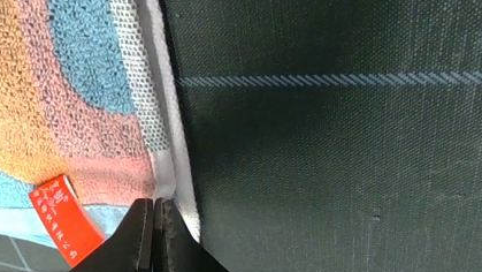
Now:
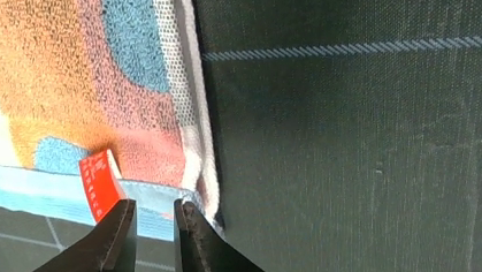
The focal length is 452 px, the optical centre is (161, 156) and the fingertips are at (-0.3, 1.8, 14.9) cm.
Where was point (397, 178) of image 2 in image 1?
[398, 226]
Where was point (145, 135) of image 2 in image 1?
[107, 163]
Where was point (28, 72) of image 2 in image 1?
out of view
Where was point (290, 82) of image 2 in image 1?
[271, 115]
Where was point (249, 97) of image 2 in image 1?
[223, 129]
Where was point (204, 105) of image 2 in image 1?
[178, 127]
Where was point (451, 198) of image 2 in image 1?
[462, 253]
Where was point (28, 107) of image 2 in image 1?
out of view
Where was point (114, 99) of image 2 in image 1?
[67, 124]
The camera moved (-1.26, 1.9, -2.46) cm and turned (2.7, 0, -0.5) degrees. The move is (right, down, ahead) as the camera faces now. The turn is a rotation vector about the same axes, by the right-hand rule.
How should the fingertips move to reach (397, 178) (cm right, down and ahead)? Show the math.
Same point in image 1: (398, 226)
Lens distortion: small
Corrected for the turn = (398, 226) rotated by (-2.7, 0, 0.5) degrees = (399, 250)
Disparity in y = 250 - 178 = 72 px
Pixels from centre = 250 - 156 = 94 px
Depth = (focal length * move down - pixels from centre * move ahead) / disparity = (452 * 1.9 - 94 * (-2.46)) / 72 = (858.8 - (-231.24)) / 72 = 1090.04 / 72 = 15.1 cm
Right of the camera = (x - centre x) * depth / focal length = (397 - 161) * 15.1 / 452 = 7.9 cm
Down from the camera = (y - centre y) * depth / focal length = (178 - 156) * 15.1 / 452 = 0.7 cm
From the fingertips = (right, down, depth) - fingertips = (7.9, 0.7, 15.1) - (-0.3, 1.8, 14.9) = (8.2, -1.1, 0.2) cm
Between the fingers? no
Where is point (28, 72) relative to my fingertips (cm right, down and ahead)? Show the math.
Same point in image 1: out of view, so can't triangulate
Depth ~ 18.6 cm
Right of the camera = (x - centre x) * depth / focal length = (28 - 161) * 18.6 / 452 = -5.5 cm
Down from the camera = (y - centre y) * depth / focal length = (72 - 156) * 18.6 / 452 = -3.5 cm
From the fingertips = (right, down, depth) - fingertips = (-5.5, -3.5, 18.6) - (-0.3, 1.8, 14.9) = (-5.2, -5.3, 3.7) cm
Between the fingers? no
